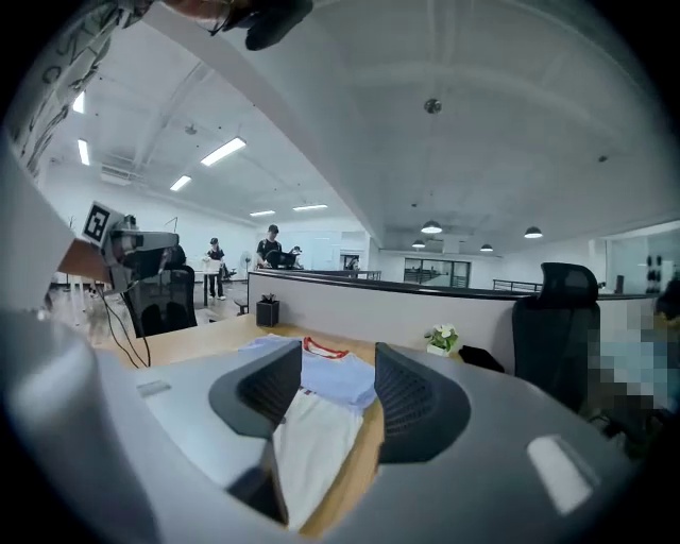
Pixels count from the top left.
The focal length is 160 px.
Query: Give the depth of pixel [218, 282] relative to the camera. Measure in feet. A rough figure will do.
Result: The camera is 11 feet from pixel [218, 282].
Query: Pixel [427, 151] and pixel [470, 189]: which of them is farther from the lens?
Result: Pixel [470, 189] is further away.
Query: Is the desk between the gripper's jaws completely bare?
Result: No, clothing is on it
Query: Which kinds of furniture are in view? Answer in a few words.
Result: Desks and office chairs
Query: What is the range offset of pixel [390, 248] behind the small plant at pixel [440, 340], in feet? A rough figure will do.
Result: The gap is 19 feet.
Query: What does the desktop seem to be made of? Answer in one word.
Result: Wood
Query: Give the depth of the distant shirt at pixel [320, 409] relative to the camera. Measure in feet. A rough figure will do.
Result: Somewhere near 1 foot.
